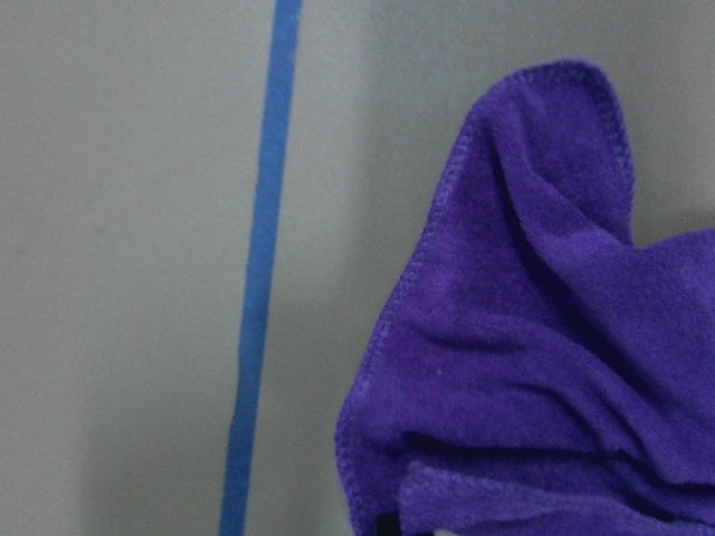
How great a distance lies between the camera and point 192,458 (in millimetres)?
199

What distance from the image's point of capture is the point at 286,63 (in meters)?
0.188

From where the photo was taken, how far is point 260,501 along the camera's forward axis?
198mm

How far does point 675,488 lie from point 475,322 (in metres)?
0.086

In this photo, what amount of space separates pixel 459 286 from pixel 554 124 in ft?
0.209

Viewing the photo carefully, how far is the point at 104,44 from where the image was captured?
190mm

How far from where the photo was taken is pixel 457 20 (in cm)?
18.4

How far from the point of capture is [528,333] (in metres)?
0.175

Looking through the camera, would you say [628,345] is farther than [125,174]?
No

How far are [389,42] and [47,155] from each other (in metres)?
0.134

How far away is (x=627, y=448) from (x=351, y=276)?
110 millimetres

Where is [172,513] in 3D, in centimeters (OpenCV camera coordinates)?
(-7.2, 9.6, 20.0)

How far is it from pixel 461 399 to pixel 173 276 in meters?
0.114

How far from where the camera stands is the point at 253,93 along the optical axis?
0.620ft

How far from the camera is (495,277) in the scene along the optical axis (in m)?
0.180

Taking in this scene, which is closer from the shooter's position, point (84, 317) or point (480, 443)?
point (480, 443)

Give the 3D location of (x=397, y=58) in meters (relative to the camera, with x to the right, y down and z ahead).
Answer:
(0.014, -0.075, 0.186)

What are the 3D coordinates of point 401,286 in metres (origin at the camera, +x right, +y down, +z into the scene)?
(0.015, 0.007, 0.183)

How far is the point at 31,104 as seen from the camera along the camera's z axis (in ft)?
0.632

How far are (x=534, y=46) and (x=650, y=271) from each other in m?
0.088
